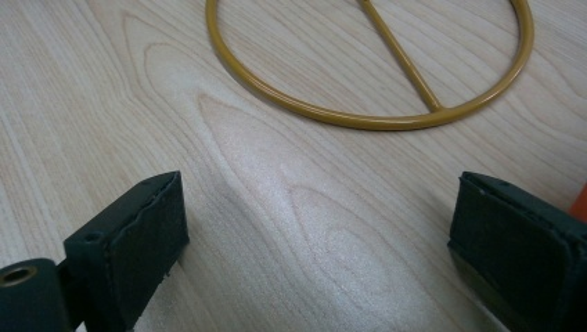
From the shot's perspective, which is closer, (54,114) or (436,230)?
(436,230)

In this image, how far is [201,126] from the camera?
4.70 inches

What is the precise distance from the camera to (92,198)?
0.105 metres

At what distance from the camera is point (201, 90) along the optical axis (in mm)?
128

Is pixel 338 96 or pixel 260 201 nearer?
pixel 260 201

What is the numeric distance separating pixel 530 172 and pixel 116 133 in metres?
0.157

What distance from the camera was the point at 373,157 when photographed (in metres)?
0.112

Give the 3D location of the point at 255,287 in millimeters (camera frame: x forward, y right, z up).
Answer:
(91, -11, -37)

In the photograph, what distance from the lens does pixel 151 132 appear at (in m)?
0.118

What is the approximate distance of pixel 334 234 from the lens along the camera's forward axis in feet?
0.323

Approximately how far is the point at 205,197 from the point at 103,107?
6.3 cm

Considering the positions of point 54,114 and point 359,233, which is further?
point 54,114

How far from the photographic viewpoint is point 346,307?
8.8 centimetres

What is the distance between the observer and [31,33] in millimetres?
145

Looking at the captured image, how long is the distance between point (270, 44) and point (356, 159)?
7.1 centimetres

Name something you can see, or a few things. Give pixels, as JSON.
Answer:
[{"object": "base ring", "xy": [374, 121]}]

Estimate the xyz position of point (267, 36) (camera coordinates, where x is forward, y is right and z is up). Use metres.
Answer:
(0.144, -0.012, 0.062)

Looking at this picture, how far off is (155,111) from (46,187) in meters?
0.047
